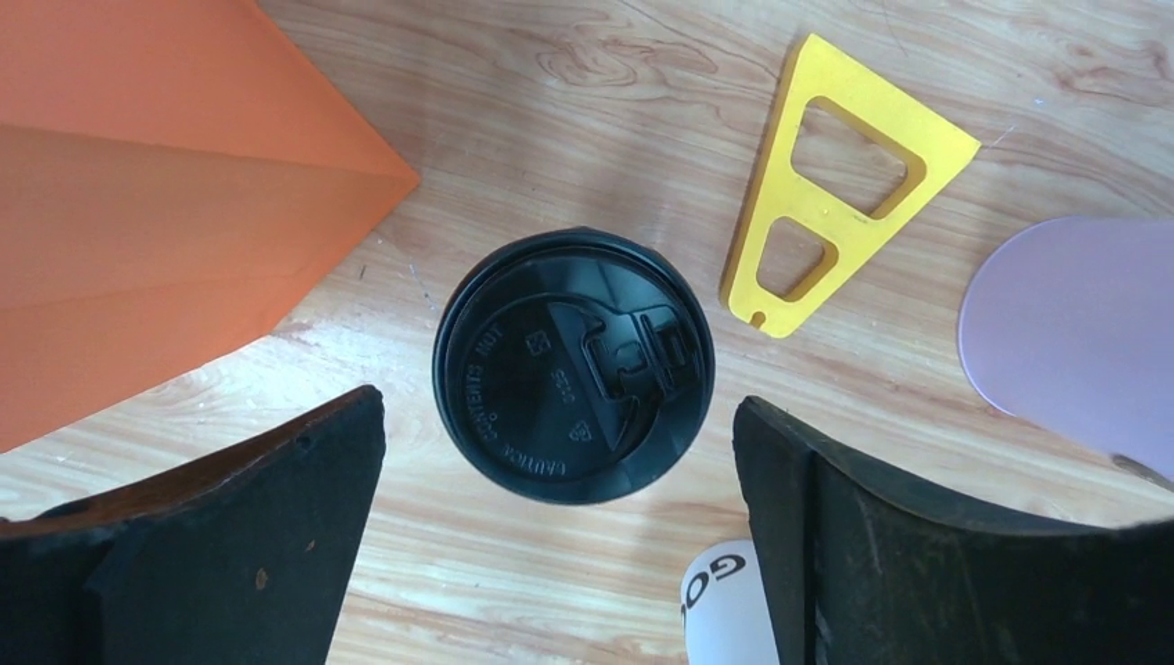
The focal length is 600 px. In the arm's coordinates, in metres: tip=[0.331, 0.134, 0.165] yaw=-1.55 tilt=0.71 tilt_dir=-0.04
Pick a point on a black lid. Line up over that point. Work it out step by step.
Black lid: at (572, 356)
Going straight down, the gripper lands at: (557, 374)
Offset right in the picture ≈ 0.004 m
Offset up in the picture ≈ 0.005 m
Picture right, in the arm's axes = (cos(yaw), sin(yaw)) = (cos(-1.55), sin(-1.55)) = (0.021, -1.000)
Picture up, in the arm's axes = (-sin(yaw), cos(yaw)) = (1.000, 0.021)
Move = offset right · picture right + offset up · picture up = 0.004 · (0.021, -1.000) + 0.005 · (1.000, 0.021) = (0.005, -0.004) m
Goal = tip + move = (0.331, 0.134) + (0.005, -0.004) = (0.336, 0.130) m
Length of the move = √(0.005² + (-0.004)²) = 0.006 m
Lined up to begin with (within 0.02 m)? 0.006 < 0.02, so yes
